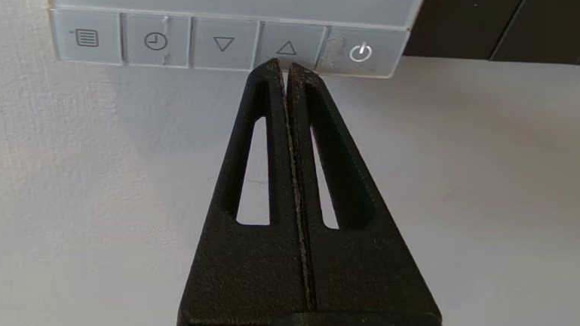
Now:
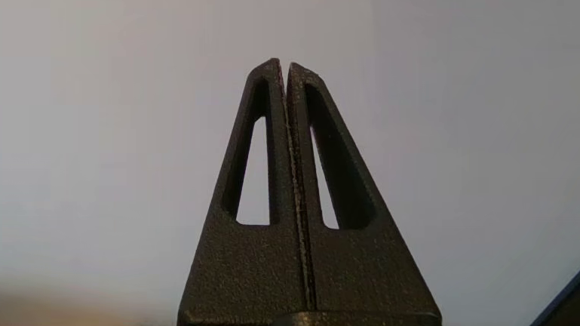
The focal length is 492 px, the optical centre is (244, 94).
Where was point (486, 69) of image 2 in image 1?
hidden
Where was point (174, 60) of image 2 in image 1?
out of view
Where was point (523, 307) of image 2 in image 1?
out of view
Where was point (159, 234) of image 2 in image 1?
out of view
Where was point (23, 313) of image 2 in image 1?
out of view
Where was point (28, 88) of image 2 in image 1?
out of view
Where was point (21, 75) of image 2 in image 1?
out of view
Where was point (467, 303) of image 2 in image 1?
out of view
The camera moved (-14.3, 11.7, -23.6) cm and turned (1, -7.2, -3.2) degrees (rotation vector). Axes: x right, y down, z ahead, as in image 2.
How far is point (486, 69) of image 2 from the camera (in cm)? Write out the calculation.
In image 1: hidden, so can't triangulate
Estimated depth ≈ 44.2 cm
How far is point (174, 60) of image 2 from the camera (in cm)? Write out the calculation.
In image 1: out of view, so can't triangulate
Estimated depth ≈ 43.3 cm
